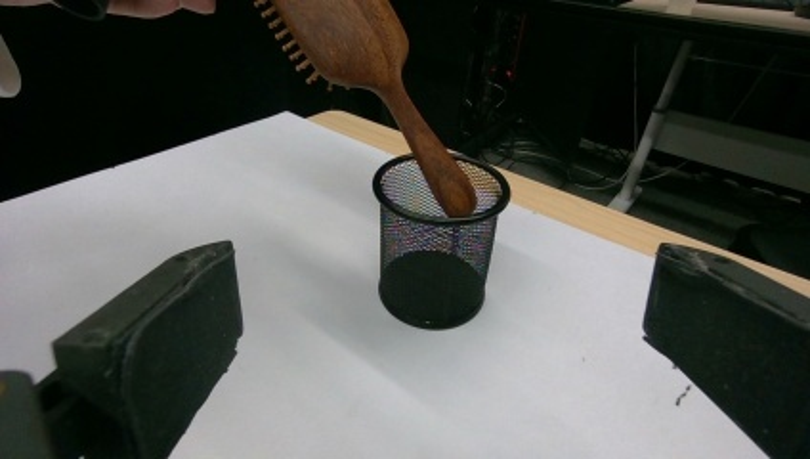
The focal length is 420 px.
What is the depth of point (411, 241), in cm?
25.6
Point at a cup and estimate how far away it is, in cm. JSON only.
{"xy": [434, 245], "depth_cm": 25.3}
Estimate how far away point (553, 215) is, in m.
0.46
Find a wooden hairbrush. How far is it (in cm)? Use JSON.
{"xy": [344, 37], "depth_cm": 24.6}
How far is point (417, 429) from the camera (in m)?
0.24
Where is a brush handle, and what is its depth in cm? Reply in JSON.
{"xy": [447, 180], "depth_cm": 27.5}
